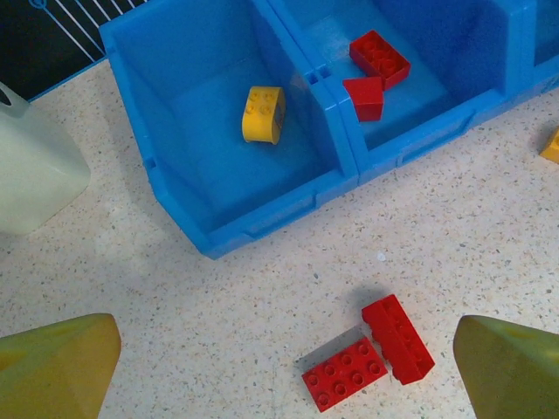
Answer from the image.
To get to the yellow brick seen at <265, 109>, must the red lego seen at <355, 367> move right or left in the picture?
Left.
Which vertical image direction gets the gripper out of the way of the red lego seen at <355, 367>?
Up.
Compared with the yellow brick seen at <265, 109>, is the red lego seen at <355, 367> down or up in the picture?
Down.
